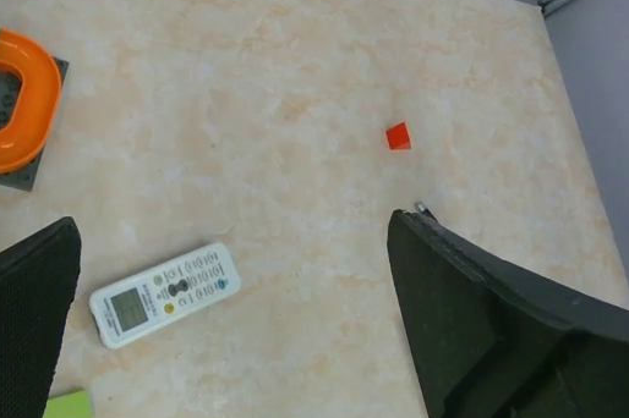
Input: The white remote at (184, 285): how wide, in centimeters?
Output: 4.9 centimeters
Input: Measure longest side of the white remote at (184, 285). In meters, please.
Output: 0.127 meters
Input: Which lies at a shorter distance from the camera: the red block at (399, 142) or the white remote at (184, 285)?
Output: the white remote
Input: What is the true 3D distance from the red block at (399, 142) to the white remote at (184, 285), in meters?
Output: 0.325 meters
